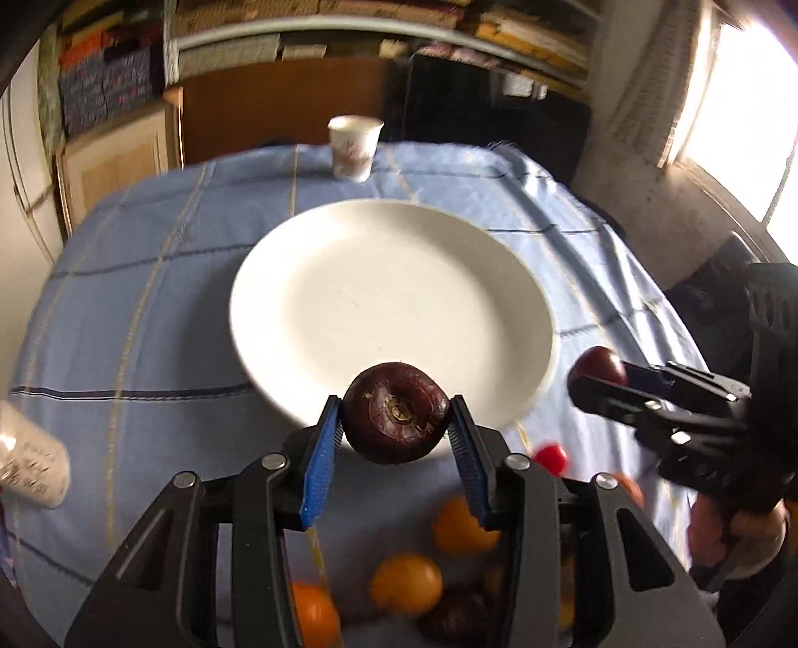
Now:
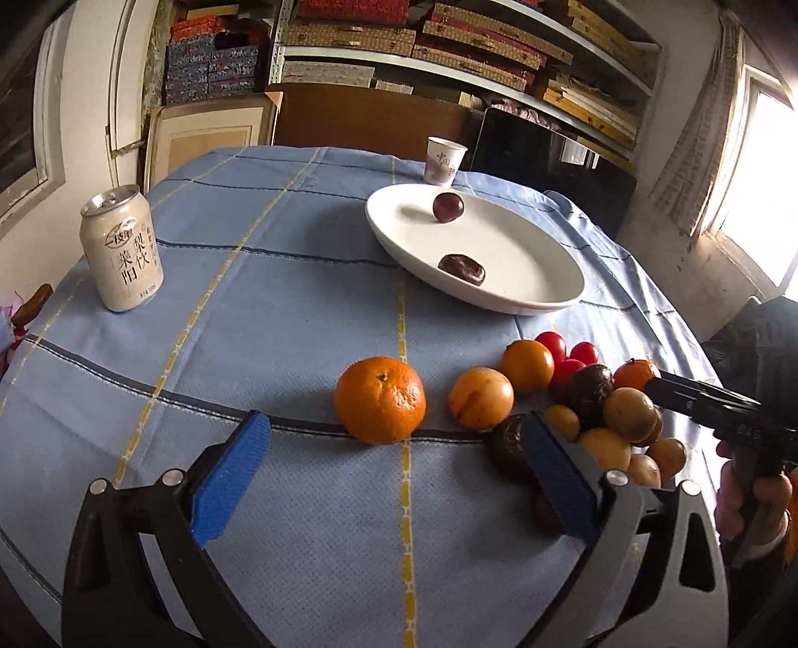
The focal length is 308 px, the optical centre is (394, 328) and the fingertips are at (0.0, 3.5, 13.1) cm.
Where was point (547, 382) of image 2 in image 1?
[485, 549]
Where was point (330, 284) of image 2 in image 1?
[214, 442]
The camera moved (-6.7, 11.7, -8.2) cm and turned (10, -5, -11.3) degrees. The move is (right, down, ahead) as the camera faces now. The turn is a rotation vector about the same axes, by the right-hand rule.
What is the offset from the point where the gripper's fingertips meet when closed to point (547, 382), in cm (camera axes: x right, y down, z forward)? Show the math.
In image 1: (485, 549)
Lens distortion: too large to triangulate
Depth by eye ≈ 19.0 cm
Right of the camera ≈ 10.5 cm
Down from the camera ≈ 3.7 cm
Offset = (right, down, depth) - fingertips = (10.5, 3.7, 19.0) - (0.0, 3.5, 13.1) = (10.5, 0.2, 5.9) cm
Between the fingers? no
